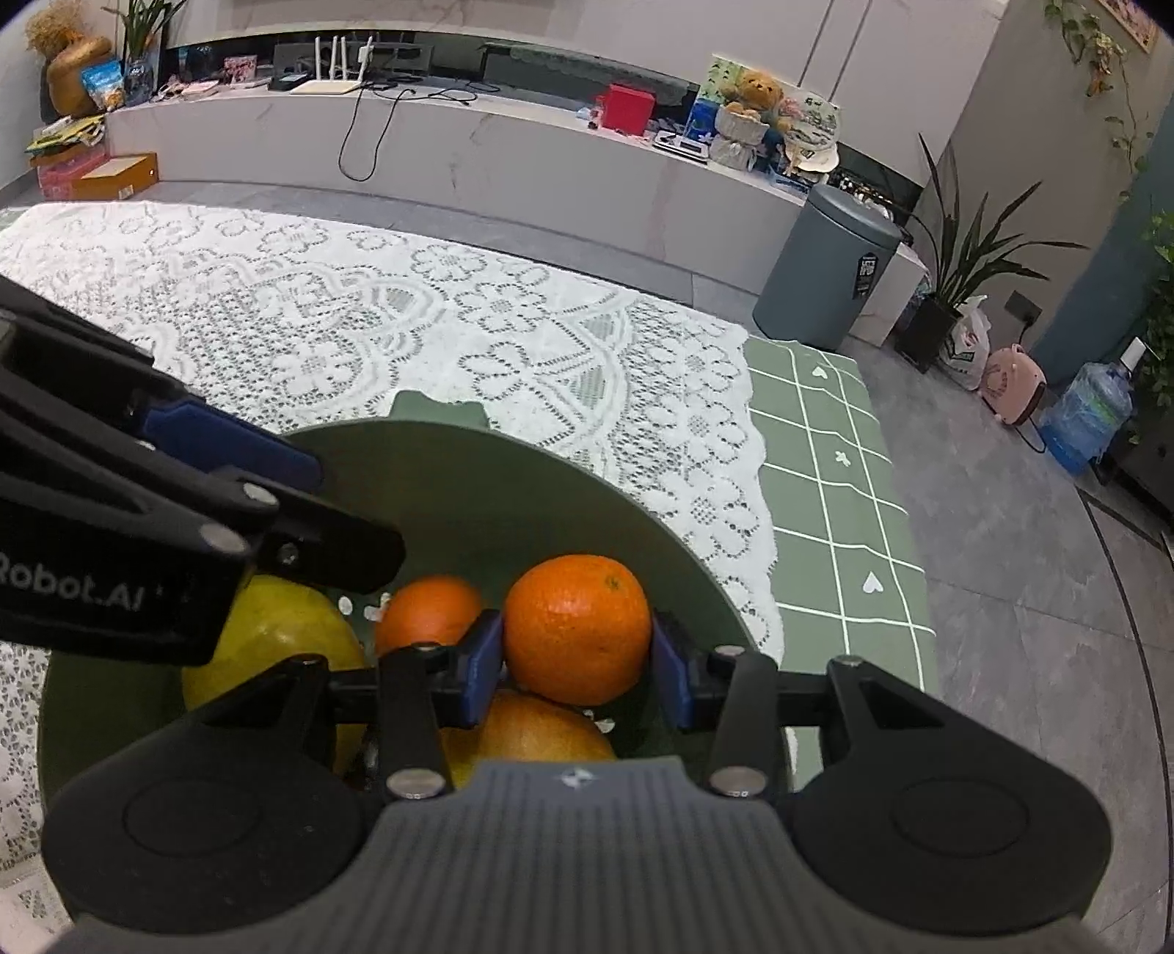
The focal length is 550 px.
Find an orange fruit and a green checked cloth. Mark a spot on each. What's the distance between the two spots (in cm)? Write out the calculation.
Orange fruit: pixel (577, 617), depth: about 13.4 cm
Green checked cloth: pixel (850, 577), depth: about 27.9 cm
Offset in the image plane: about 15.3 cm
Depth offset = 27.9 - 13.4 = 14.5 cm
Distance = sqrt(offset in the image plane^2 + depth offset^2) = sqrt(15.3^2 + 14.5^2) = 21.1 cm
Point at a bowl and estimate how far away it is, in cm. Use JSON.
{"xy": [483, 505], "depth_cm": 17.8}
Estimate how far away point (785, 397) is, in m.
0.376
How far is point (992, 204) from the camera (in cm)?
116.8
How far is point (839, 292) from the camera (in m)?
1.124
